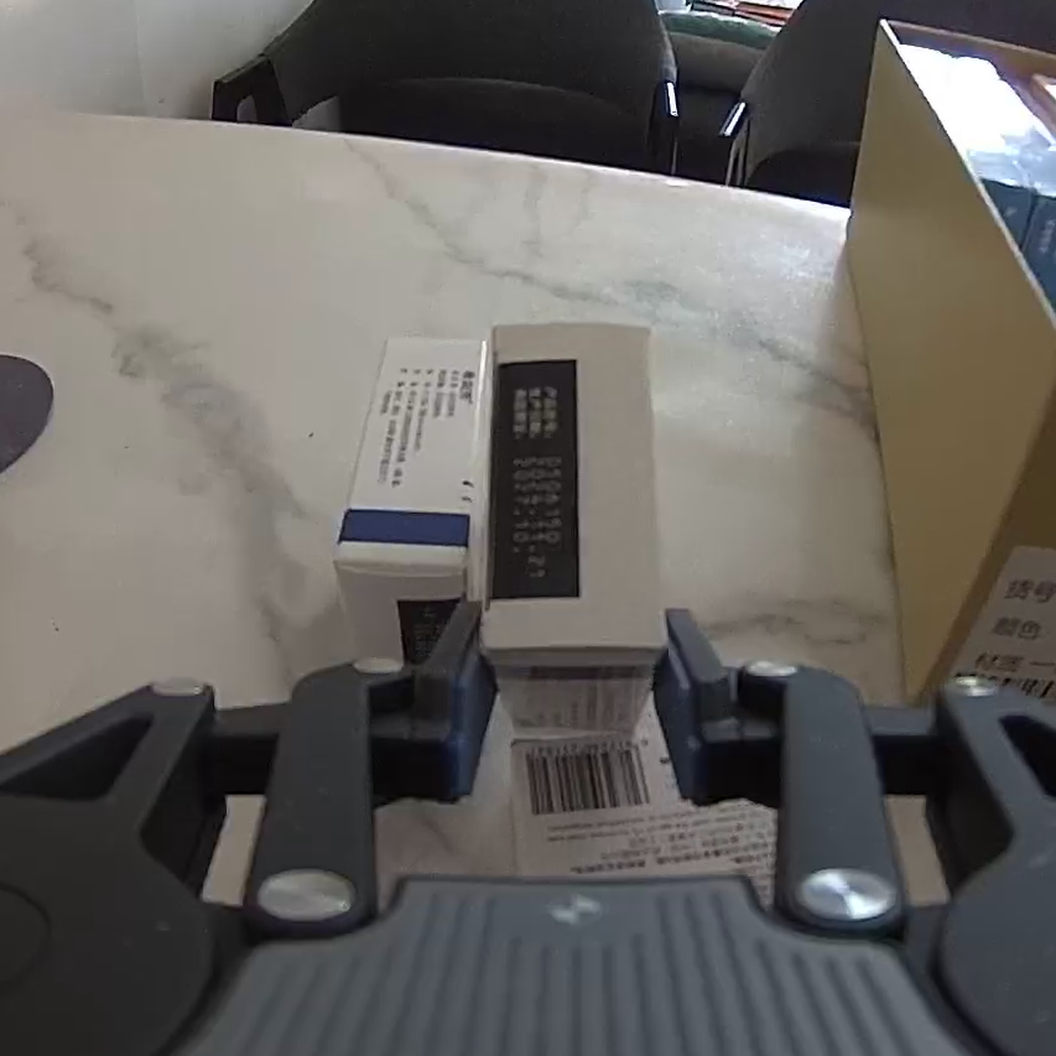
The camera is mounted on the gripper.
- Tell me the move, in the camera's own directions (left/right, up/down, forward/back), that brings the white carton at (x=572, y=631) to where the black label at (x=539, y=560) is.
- 0.4 centimeters to the left; 0.9 centimeters up; 0.4 centimeters forward
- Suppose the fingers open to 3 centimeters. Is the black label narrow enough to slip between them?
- Yes
